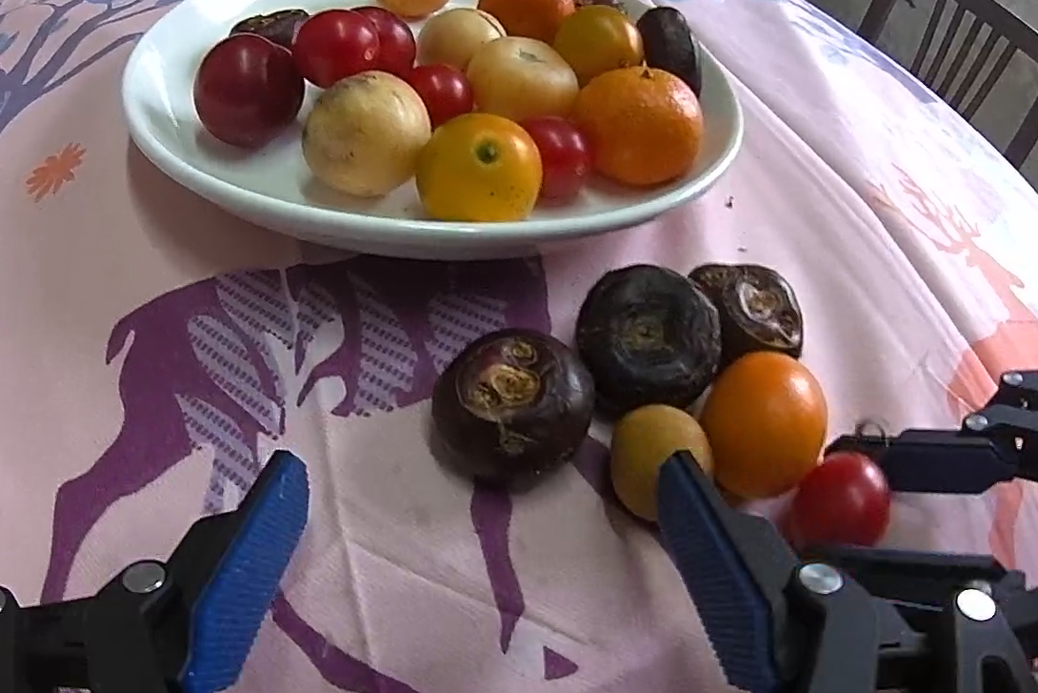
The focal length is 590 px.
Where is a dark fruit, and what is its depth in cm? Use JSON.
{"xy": [645, 332], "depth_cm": 15.1}
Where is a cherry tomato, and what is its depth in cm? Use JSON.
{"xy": [333, 43], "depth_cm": 17.4}
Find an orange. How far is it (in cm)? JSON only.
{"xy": [767, 409], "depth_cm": 12.9}
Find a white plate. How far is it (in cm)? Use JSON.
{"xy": [349, 219], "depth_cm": 13.9}
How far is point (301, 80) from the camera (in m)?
0.19
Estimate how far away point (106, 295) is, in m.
0.16
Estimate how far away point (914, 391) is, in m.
0.17
